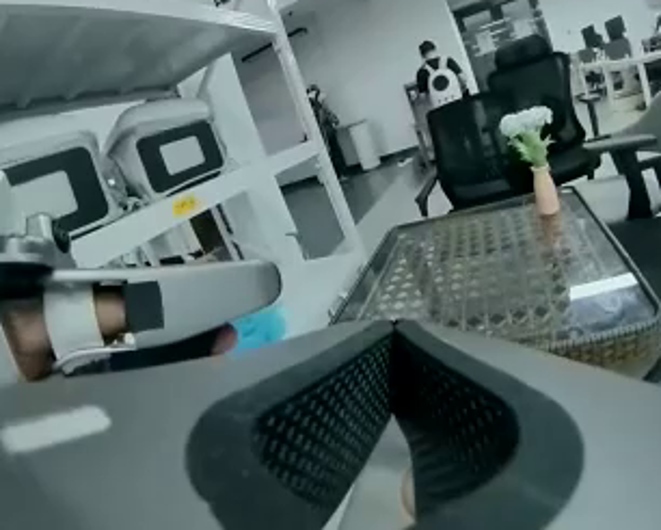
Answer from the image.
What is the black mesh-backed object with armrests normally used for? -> Sitting on
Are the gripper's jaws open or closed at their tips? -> The gripper is closed, with its tips touching.
Which of these two is further from the camera: the point at (538, 76), the vase at (547, 191)? -> point at (538, 76)
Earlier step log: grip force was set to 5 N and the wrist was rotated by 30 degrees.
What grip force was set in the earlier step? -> The grip force was set to 5 N.
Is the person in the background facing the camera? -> No, their back is turned.
